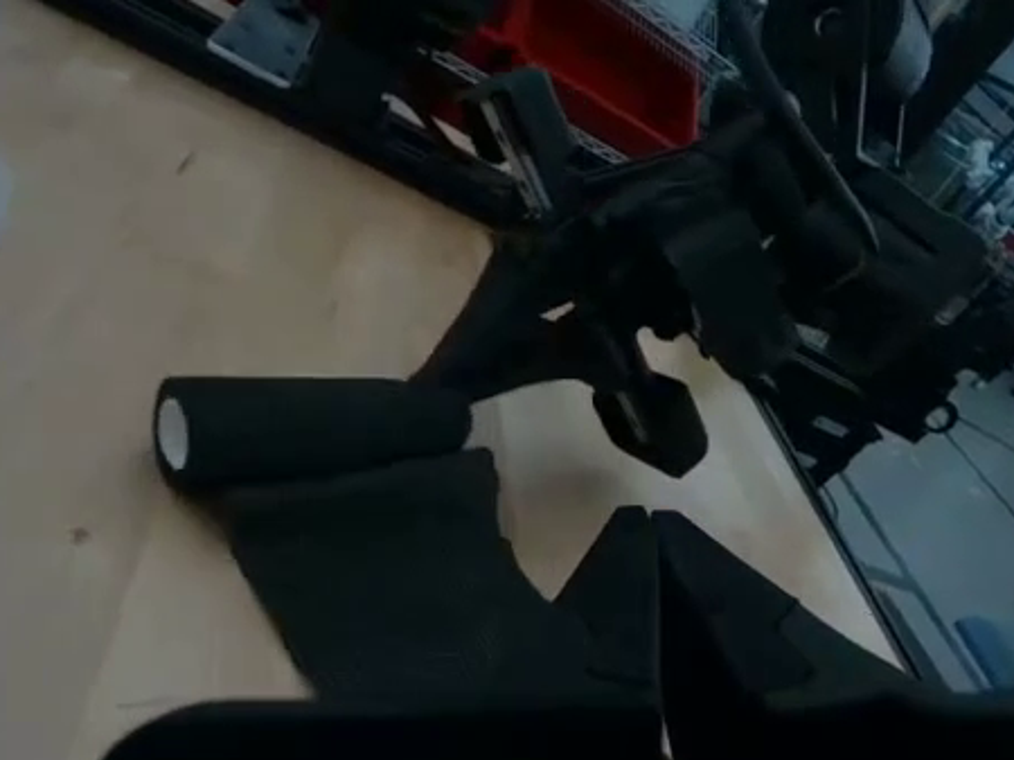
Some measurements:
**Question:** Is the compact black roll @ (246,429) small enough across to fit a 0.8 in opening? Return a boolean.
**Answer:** False

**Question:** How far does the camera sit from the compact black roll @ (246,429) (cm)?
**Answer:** Around 23.1 cm.

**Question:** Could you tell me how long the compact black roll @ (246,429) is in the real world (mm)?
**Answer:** Around 108 mm.

